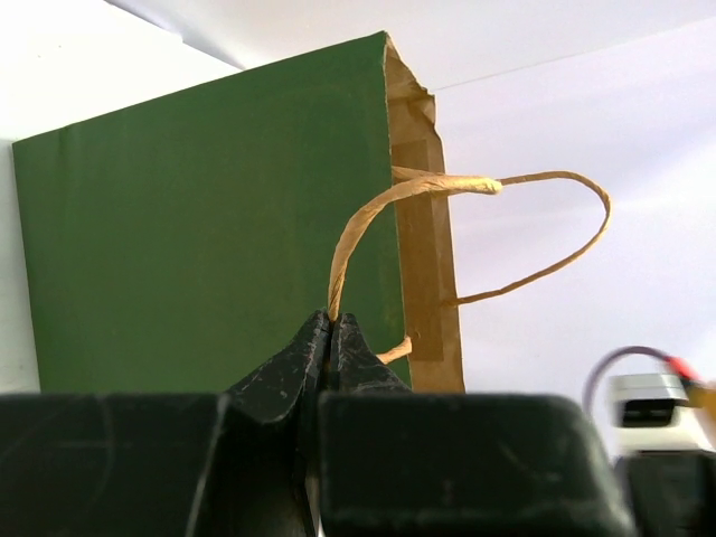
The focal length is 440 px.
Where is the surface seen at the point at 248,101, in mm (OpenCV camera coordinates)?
(-49, -84, 214)

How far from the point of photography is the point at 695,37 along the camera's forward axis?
0.627m

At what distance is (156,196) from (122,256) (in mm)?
44

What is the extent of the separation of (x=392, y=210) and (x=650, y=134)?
677 millimetres

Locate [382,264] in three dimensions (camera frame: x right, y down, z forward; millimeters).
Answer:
(13, -3, 183)

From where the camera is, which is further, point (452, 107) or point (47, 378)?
point (452, 107)

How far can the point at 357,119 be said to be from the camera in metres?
0.191

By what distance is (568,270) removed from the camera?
735 mm

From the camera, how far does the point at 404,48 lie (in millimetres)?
595

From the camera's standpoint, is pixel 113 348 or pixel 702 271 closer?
pixel 113 348

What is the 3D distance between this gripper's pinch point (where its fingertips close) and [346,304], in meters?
0.037

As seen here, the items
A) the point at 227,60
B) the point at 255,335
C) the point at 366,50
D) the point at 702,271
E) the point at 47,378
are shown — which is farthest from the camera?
the point at 702,271

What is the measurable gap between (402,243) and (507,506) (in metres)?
0.276

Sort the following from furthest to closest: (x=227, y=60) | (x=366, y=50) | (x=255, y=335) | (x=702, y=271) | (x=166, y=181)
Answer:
(x=702, y=271)
(x=227, y=60)
(x=166, y=181)
(x=255, y=335)
(x=366, y=50)

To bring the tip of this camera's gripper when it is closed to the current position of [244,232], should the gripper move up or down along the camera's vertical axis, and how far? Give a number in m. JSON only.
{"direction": "up", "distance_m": 0.037}

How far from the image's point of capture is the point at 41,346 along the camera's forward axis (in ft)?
0.971

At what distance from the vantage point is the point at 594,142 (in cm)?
69.2

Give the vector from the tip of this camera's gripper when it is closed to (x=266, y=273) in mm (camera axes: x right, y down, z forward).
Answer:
(-34, -16, 60)

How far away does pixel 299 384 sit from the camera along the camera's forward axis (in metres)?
0.085

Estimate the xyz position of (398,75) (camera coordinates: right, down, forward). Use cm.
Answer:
(2.6, -10.4, 23.1)

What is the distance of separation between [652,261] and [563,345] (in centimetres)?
19.3

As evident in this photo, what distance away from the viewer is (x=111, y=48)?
1.254 ft

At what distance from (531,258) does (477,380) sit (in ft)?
0.815

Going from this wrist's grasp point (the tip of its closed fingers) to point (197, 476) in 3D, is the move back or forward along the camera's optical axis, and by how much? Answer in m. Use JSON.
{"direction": "back", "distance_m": 0.117}

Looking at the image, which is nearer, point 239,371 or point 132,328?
point 239,371

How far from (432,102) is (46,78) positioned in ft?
0.943

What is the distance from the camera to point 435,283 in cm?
29.8
